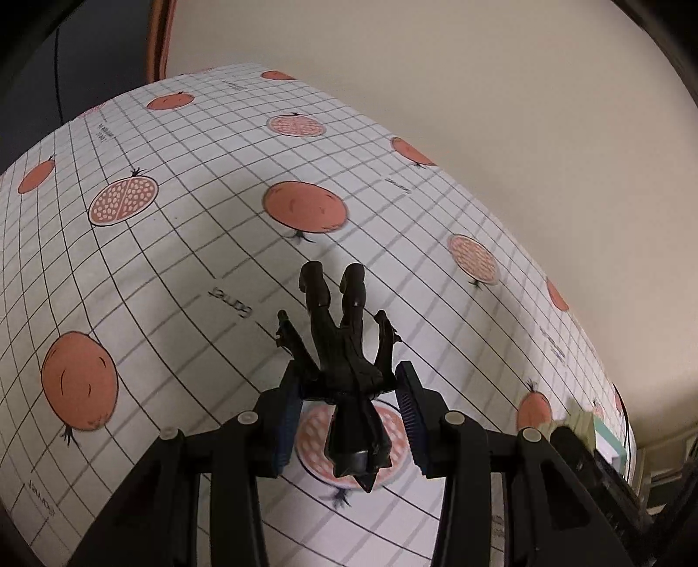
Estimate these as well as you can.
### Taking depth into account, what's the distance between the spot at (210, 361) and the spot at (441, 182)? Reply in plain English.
The estimated distance from the spot at (441, 182) to the spot at (210, 361) is 13 in.

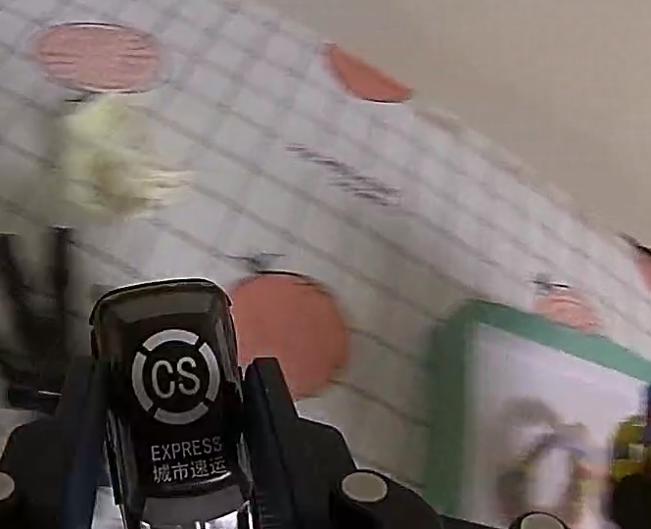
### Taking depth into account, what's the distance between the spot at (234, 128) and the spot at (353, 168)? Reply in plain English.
The estimated distance from the spot at (353, 168) to the spot at (234, 128) is 3 in.

